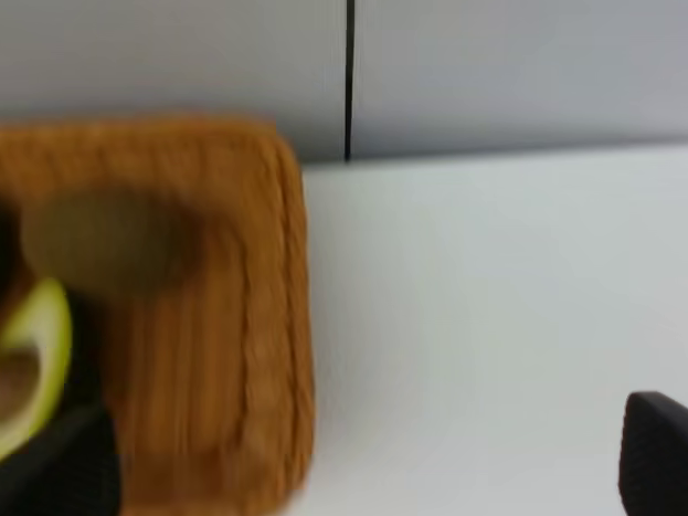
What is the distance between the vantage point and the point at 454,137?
421 millimetres

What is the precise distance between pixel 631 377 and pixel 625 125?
15.2 centimetres

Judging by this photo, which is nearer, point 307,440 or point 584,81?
point 307,440

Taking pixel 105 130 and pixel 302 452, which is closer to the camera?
pixel 302 452

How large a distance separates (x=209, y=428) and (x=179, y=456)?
20 mm

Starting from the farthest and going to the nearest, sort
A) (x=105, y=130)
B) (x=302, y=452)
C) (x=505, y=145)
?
(x=505, y=145), (x=105, y=130), (x=302, y=452)

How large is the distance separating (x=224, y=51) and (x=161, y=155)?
0.067m

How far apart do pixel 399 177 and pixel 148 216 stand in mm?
156

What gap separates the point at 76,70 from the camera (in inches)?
13.55

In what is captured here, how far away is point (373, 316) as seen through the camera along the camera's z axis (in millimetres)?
389

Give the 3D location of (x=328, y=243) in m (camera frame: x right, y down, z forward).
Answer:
(-0.009, -0.009, 0.406)

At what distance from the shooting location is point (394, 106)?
0.386 m

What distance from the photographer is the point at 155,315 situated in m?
0.381

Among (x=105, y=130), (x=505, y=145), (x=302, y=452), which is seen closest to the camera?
(x=302, y=452)

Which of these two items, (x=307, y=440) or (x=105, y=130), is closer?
(x=307, y=440)

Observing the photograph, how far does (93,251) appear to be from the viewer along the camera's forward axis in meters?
0.345

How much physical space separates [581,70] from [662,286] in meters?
0.138

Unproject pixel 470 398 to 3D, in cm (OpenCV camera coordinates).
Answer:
(7.1, 7.8, 37.4)

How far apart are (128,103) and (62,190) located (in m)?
0.060

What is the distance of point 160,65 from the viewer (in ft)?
1.121

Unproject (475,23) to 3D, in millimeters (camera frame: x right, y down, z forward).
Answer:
(63, -113, 326)

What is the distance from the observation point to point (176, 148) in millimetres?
360

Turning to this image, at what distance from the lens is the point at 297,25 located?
321 millimetres
